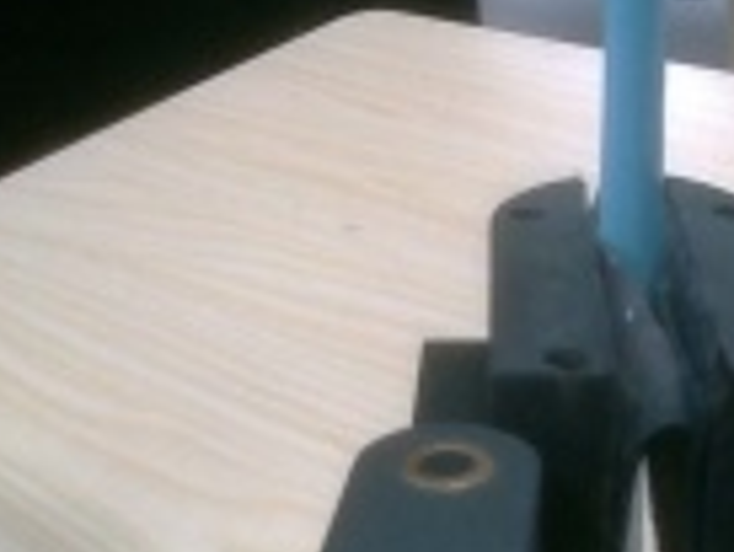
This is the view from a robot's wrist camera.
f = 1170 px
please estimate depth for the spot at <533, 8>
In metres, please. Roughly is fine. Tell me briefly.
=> The spot at <533, 8> lies at roughly 2.43 metres from the camera.
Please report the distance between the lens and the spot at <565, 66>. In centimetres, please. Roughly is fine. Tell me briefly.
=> From the lens, the spot at <565, 66> is about 58 centimetres away.
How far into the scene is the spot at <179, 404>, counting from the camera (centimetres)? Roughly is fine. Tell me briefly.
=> The camera sees the spot at <179, 404> at a depth of 40 centimetres.
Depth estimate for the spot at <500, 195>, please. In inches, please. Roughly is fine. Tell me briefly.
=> The z-distance from the camera to the spot at <500, 195> is 19 inches.
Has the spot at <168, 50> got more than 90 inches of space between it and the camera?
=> No
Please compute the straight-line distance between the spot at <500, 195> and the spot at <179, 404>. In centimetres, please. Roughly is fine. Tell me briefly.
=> The distance of the spot at <500, 195> from the spot at <179, 404> is about 16 centimetres.
